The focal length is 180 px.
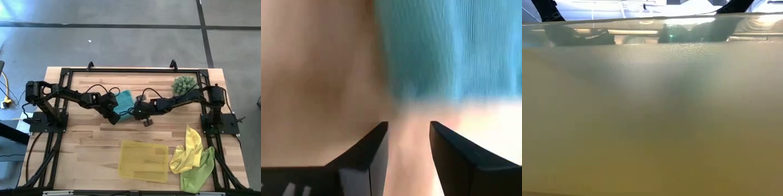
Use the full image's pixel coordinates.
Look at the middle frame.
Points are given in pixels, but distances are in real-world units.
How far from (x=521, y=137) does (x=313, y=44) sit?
0.196 m

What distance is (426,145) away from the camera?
12.5cm

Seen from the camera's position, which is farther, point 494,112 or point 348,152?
point 494,112

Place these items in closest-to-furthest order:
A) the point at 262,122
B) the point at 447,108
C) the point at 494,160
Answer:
the point at 494,160
the point at 262,122
the point at 447,108

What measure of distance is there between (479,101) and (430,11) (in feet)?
0.268

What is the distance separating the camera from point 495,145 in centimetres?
15.6

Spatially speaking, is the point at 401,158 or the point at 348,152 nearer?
the point at 348,152

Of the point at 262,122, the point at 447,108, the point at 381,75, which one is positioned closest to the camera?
the point at 262,122

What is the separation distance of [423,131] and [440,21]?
0.244 ft

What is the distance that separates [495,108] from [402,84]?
9.5 centimetres

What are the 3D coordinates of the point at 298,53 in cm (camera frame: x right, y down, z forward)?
(-4.6, -2.2, 9.0)

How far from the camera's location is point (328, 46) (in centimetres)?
9.5

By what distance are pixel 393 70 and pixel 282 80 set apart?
0.197 ft

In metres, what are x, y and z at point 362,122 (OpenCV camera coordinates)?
(-0.017, 0.014, 0.105)

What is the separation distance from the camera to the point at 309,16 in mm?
91

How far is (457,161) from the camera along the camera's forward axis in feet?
0.228

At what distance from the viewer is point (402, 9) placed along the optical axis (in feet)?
0.364

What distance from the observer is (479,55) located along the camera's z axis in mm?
141

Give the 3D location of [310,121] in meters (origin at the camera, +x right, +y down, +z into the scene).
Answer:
(-0.041, 0.012, 0.093)

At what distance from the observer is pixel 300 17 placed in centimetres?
8.9

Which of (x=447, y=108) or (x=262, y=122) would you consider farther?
(x=447, y=108)

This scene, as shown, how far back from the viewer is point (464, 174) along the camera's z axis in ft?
0.210

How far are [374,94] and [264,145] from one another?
0.059 m
